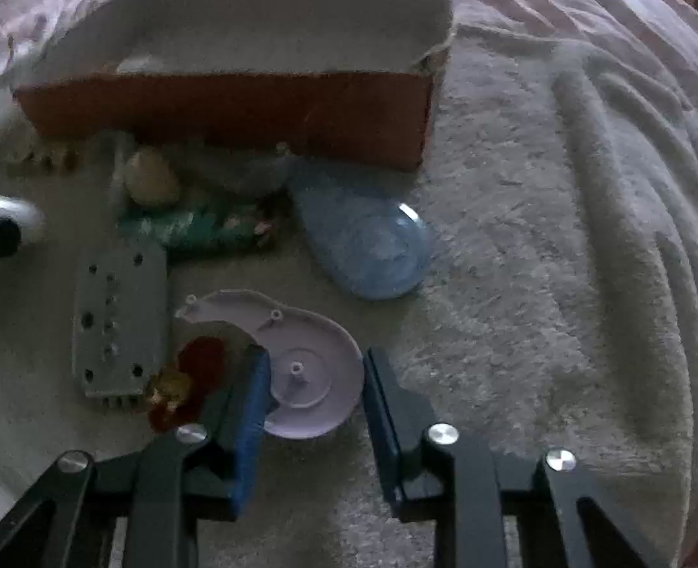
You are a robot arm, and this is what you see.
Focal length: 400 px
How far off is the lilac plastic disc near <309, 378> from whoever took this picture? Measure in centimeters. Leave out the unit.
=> 12.3
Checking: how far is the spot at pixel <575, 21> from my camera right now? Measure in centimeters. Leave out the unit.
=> 28.0
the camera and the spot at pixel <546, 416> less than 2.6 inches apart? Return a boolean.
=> false
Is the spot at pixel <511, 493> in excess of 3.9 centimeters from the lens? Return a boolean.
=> true
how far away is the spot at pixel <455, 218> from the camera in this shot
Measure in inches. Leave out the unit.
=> 6.7
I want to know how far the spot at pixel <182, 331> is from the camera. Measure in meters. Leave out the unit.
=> 0.144
